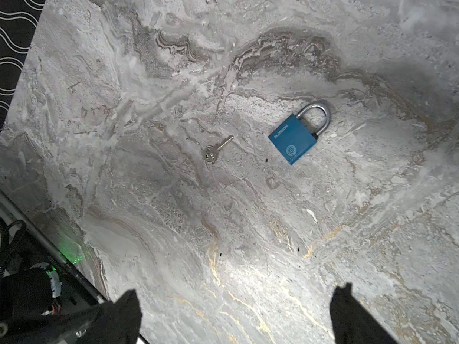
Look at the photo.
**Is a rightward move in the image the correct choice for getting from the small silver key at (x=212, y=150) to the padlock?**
yes

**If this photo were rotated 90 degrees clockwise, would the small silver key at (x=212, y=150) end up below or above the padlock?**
above

